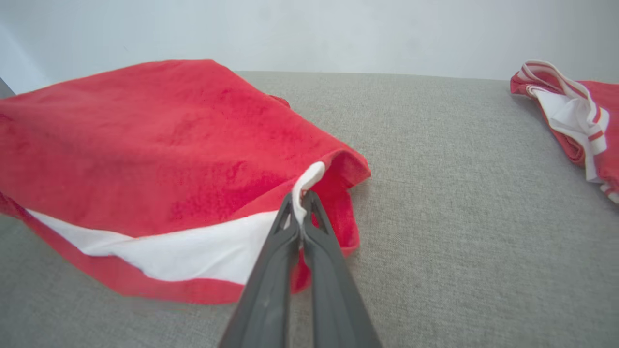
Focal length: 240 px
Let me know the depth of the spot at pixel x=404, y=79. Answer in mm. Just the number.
328
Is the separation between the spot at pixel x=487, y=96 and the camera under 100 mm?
no
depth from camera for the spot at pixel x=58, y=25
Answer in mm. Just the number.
660
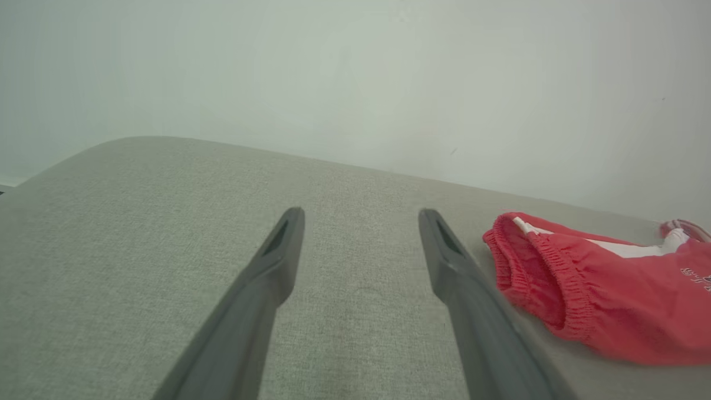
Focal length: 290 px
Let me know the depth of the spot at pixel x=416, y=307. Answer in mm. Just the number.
216
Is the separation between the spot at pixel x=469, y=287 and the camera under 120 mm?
yes
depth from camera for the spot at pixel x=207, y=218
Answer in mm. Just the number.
259
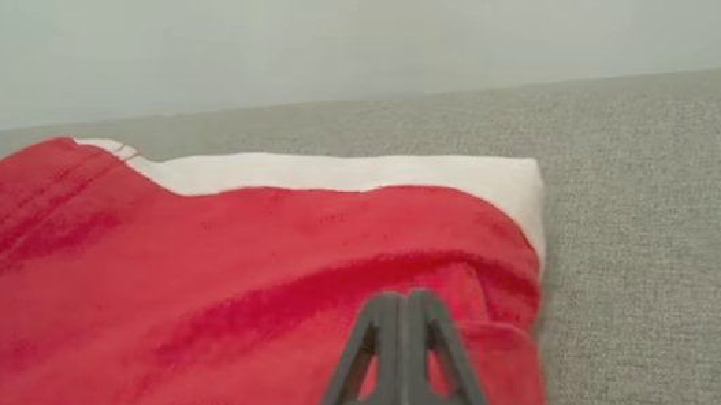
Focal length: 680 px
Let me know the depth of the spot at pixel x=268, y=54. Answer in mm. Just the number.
580
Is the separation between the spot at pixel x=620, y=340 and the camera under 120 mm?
no
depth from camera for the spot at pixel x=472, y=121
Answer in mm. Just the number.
322
